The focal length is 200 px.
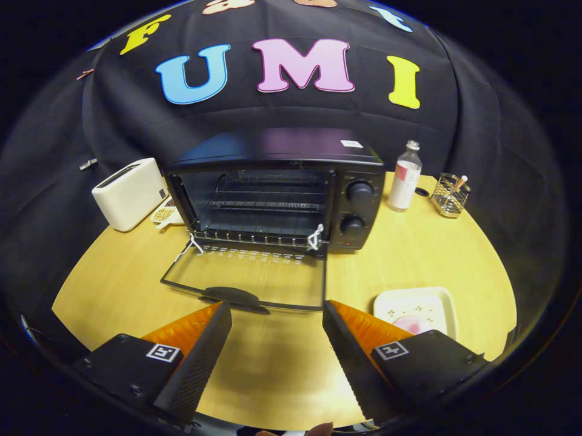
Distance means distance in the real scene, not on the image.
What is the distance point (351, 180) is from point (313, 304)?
21.6 centimetres

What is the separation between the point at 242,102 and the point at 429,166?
0.877 m

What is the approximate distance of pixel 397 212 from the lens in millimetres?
467

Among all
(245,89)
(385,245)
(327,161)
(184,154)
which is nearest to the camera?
(327,161)

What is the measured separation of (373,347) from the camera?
0.073 m

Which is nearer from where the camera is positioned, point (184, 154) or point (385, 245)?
point (184, 154)

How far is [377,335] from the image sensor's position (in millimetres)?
84

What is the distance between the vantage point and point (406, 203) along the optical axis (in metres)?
0.447

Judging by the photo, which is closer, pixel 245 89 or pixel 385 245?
pixel 385 245

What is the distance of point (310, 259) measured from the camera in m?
0.356

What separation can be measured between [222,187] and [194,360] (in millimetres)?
444

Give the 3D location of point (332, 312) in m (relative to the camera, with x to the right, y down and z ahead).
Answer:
(0.030, 0.074, 0.120)

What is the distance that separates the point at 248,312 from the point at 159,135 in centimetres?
87.8

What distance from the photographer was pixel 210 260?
14.09 inches

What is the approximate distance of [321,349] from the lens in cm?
21.1

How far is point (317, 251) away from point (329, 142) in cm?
21.4

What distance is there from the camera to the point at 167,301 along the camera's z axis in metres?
0.273

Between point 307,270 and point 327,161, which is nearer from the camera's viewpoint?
point 327,161

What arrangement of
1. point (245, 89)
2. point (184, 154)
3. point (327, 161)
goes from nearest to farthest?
point (327, 161), point (184, 154), point (245, 89)

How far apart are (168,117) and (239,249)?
739 millimetres

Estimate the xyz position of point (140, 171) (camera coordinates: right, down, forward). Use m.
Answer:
(-0.429, -0.164, 0.440)

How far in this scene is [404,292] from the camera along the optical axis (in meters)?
0.267

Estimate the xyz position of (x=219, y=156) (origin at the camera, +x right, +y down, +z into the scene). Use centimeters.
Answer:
(-10.4, -10.6, 27.0)
